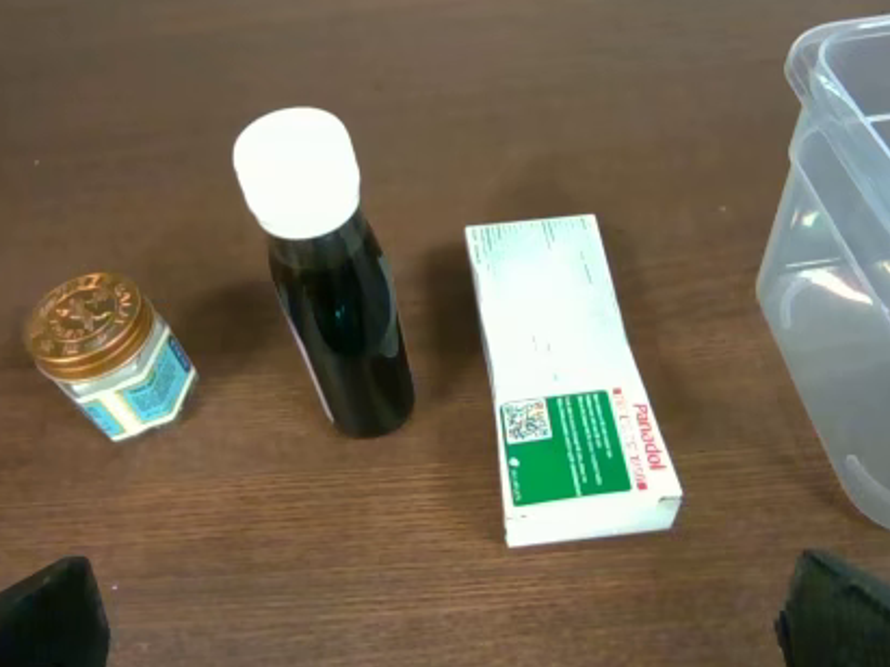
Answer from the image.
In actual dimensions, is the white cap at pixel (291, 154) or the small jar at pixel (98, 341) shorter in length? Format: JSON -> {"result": "white cap"}
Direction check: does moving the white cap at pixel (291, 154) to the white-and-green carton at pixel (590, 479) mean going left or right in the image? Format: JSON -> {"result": "right"}
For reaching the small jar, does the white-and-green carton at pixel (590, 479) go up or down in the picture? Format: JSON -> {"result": "up"}
